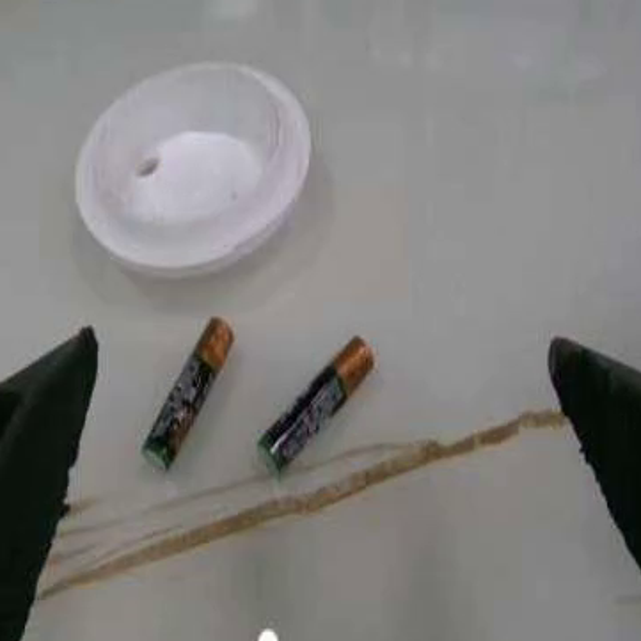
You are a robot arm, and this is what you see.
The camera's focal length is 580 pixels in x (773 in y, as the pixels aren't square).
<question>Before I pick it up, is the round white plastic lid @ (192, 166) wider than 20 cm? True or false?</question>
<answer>False</answer>
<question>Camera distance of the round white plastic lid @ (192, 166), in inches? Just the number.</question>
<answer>8.9</answer>
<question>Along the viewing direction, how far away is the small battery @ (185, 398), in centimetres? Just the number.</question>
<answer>16.7</answer>
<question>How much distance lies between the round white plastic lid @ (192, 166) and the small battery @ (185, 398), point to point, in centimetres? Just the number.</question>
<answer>8.7</answer>
